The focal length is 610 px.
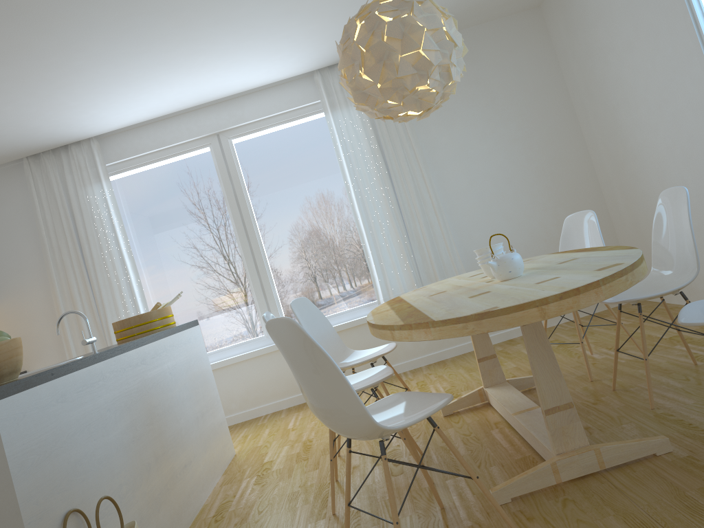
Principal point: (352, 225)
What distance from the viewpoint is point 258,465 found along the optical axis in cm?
369

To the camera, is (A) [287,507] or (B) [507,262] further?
(A) [287,507]

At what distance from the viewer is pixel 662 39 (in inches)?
149

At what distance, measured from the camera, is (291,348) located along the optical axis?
6.35ft

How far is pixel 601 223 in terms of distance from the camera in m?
5.26

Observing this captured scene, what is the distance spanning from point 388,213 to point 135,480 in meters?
3.11

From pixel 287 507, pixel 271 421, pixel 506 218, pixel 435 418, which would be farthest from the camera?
pixel 506 218

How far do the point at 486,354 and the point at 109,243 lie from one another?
3.35m

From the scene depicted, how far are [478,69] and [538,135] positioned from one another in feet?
2.56

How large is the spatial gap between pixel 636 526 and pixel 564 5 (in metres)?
4.21

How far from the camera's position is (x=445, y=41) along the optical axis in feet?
9.15

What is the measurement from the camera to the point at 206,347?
5.30 metres

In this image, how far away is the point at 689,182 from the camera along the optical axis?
395 centimetres

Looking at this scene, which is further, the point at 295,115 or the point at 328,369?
the point at 295,115

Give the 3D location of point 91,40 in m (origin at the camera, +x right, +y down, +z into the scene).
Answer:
(-1.54, -1.09, 3.58)

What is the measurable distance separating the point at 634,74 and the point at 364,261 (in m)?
2.55

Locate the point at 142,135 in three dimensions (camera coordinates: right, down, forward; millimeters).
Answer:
(-1835, -793, 5333)

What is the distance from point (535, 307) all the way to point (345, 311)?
3532 millimetres

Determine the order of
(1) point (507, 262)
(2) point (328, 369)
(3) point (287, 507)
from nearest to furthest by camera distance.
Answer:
(2) point (328, 369) < (1) point (507, 262) < (3) point (287, 507)

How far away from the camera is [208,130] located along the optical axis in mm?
5331

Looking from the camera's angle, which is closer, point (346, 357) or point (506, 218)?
point (346, 357)

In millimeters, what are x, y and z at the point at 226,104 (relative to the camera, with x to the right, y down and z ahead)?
(-1102, -1067, 5346)

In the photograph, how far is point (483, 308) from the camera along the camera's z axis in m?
2.02
